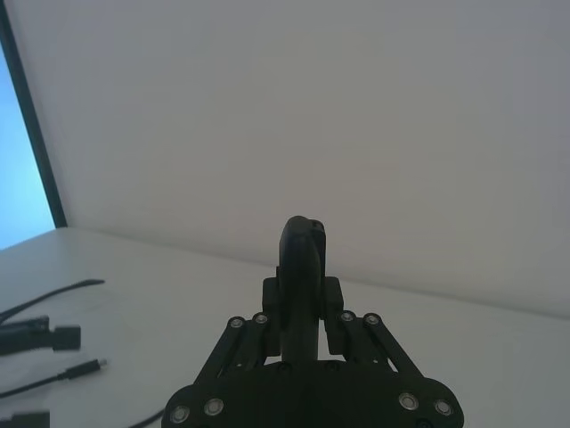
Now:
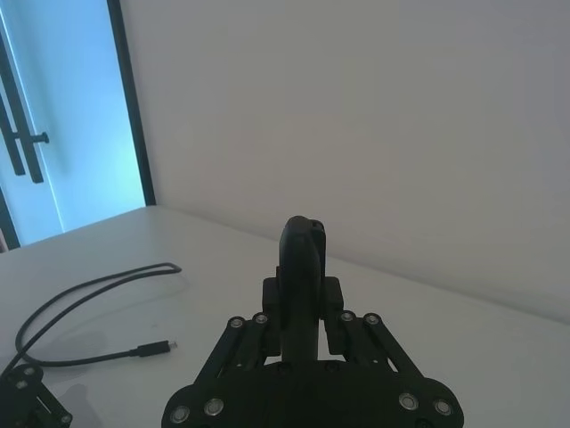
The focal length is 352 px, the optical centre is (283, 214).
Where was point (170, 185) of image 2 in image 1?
[81, 201]
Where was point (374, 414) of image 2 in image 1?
on the gripper
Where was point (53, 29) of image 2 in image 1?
out of view
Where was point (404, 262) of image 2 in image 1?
hidden
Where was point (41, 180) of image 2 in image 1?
out of view
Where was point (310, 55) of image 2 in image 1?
[217, 79]
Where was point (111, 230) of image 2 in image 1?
[17, 253]
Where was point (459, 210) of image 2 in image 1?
[352, 214]
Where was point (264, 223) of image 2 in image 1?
[183, 234]
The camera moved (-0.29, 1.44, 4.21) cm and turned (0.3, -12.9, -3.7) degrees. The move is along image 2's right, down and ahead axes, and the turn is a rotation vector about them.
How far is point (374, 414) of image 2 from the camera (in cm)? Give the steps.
Match in image 1: it moves with the camera, so can't triangulate
Depth by eye ≈ 9.3 cm
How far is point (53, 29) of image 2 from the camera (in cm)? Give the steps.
Match in image 1: out of view, so can't triangulate
Depth by eye ≈ 83.2 cm
